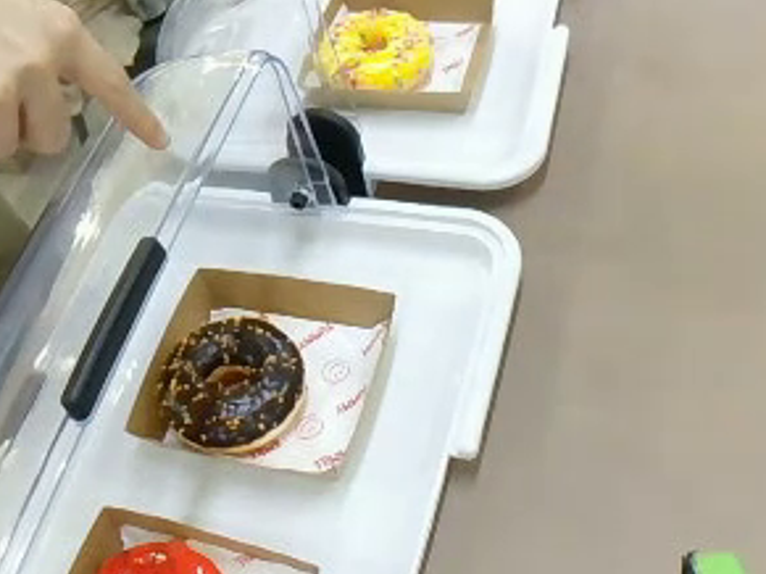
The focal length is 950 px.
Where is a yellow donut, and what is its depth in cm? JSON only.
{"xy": [377, 48], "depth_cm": 74.6}
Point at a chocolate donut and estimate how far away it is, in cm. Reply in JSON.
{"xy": [232, 383], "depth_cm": 58.7}
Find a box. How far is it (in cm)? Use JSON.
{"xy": [435, 3], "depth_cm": 77.9}
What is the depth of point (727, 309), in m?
0.583
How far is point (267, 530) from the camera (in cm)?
54.5
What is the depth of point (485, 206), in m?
0.666
